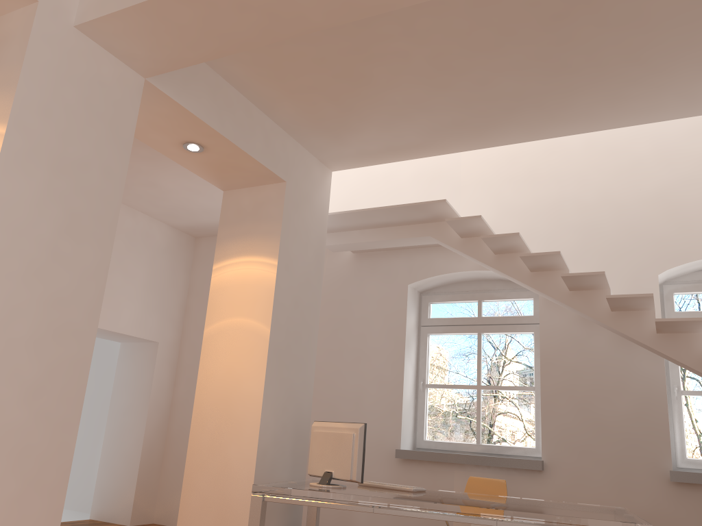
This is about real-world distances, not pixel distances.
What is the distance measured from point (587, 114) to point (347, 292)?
3.13m

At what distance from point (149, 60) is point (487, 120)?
2408 millimetres

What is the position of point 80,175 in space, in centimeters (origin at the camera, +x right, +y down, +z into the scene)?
(-138, -45, 310)

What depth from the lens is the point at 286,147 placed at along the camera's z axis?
4.88 metres

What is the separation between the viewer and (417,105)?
436cm

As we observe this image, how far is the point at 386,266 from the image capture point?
252 inches

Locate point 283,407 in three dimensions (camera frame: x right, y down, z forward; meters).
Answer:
(-0.51, 1.09, 4.60)

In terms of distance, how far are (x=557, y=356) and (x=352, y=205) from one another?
2739 mm

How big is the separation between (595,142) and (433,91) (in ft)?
7.77

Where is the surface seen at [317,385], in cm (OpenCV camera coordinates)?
(-36, 129, 638)

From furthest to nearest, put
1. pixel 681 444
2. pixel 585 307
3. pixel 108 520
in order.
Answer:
pixel 108 520
pixel 681 444
pixel 585 307

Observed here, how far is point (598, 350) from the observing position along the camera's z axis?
5.24 meters

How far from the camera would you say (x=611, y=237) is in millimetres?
5461

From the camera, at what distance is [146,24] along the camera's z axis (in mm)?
3071

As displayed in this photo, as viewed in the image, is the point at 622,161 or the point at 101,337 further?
the point at 101,337

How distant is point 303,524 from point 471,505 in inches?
122

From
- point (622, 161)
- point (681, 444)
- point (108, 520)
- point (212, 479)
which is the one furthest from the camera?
point (108, 520)

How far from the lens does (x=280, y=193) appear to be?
4.84 meters

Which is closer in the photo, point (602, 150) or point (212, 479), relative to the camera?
point (212, 479)

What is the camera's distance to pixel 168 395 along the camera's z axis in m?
7.18

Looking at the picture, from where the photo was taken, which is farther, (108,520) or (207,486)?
(108,520)

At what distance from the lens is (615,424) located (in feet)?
16.5

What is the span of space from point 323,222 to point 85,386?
2719 mm
